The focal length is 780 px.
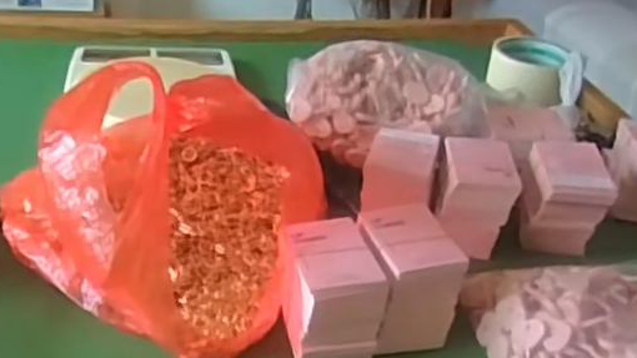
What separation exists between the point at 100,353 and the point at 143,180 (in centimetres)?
12.5

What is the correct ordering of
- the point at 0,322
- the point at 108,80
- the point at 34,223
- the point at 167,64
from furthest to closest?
the point at 167,64 → the point at 34,223 → the point at 0,322 → the point at 108,80

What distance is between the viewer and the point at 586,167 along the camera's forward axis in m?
0.570

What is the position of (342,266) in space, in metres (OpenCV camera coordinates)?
(0.014, 0.052, 0.462)

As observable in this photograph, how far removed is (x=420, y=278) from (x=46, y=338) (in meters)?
0.226

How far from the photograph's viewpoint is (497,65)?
0.809m

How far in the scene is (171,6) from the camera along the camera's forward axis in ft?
6.967

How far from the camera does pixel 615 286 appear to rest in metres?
0.502

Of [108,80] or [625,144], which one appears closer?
[108,80]

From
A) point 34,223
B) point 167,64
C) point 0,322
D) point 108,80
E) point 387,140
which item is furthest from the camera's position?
point 167,64

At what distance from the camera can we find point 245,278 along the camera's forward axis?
1.749ft

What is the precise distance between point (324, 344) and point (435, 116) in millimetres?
237

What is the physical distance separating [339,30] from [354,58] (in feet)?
0.971

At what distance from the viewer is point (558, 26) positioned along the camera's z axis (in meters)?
1.561

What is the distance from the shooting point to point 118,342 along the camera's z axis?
0.472 meters

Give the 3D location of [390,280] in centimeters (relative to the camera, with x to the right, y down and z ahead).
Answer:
(4.2, 5.9, 45.8)

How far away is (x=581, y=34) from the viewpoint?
4.987 ft

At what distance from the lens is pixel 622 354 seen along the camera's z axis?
0.447m

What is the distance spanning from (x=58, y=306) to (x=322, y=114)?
0.248 m

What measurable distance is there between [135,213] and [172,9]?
71.04 inches

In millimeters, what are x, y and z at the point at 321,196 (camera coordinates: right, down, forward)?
(2, 13, 577)

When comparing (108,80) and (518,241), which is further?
(518,241)
